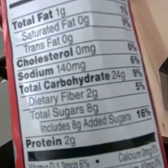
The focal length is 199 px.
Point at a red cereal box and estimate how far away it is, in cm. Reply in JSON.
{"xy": [84, 102], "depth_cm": 6.0}
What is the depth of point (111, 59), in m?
0.062
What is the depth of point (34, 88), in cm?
6.3
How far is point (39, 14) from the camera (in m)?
0.065
